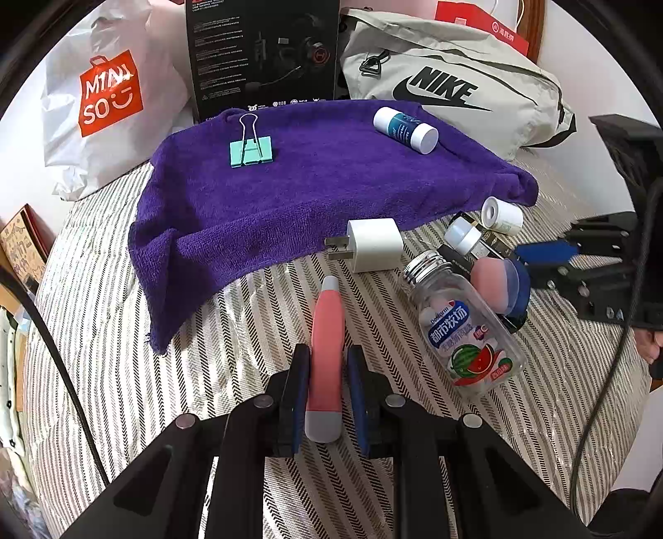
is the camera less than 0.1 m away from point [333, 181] no
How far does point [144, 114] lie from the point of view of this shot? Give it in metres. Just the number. 0.188
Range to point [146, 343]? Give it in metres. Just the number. 0.125
